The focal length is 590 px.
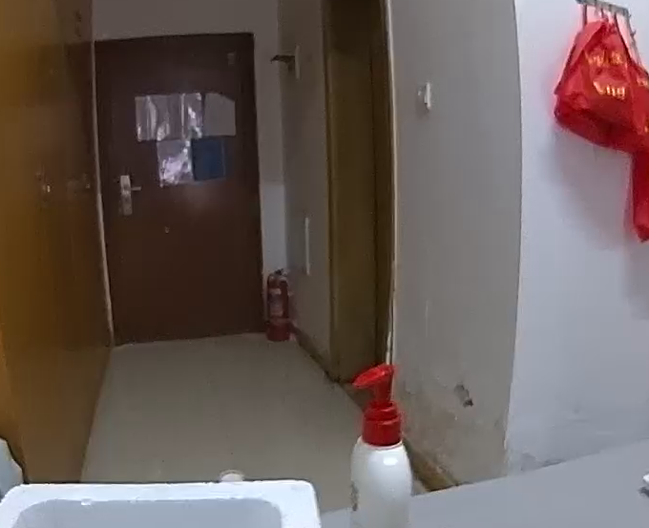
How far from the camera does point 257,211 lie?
391.1cm

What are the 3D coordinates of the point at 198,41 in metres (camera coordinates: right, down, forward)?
(-0.793, -1.502, 3.651)

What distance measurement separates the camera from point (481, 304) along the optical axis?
162.8 centimetres

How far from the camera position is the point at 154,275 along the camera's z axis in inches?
148.45

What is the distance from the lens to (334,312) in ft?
9.81

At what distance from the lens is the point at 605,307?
5.019ft

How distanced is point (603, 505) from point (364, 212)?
7.975 feet

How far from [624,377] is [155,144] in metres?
3.08

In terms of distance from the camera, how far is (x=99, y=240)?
3624mm

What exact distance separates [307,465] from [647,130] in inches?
65.83

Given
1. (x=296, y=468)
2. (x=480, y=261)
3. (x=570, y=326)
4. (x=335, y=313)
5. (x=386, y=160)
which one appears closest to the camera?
(x=570, y=326)

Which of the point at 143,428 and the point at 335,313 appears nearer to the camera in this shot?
the point at 143,428

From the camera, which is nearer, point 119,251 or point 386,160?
point 386,160

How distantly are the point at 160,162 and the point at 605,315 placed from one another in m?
2.95

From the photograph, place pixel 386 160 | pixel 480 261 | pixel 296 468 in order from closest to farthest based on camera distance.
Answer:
pixel 480 261, pixel 296 468, pixel 386 160

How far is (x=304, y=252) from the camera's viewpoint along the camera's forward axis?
349.5cm

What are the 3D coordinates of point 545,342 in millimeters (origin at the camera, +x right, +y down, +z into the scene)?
(594, 190, 1488)

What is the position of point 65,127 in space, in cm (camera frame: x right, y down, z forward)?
(-113.6, -65.4, 242.2)

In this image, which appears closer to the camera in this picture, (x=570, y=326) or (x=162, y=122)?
(x=570, y=326)

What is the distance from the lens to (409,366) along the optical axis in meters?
2.12

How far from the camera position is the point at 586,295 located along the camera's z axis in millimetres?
1503

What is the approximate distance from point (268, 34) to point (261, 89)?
39.4 centimetres

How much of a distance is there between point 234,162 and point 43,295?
223.6cm
